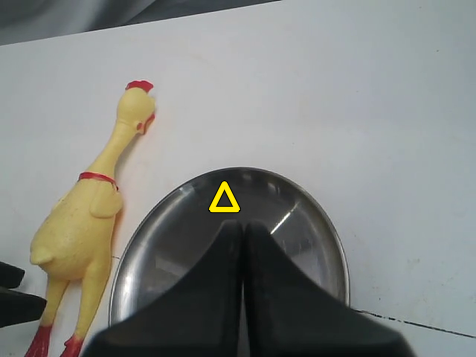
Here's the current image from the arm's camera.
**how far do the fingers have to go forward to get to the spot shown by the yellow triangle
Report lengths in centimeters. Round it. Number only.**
30

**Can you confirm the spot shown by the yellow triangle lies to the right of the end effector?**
No

